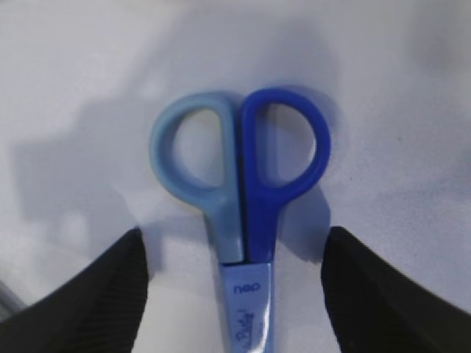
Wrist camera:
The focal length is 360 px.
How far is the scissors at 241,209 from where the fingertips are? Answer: 15mm.
